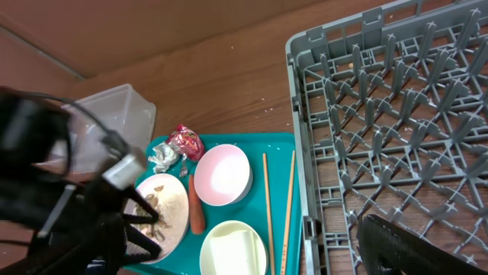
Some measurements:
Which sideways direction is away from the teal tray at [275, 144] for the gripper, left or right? Left.
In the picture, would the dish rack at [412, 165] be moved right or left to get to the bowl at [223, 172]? Left.
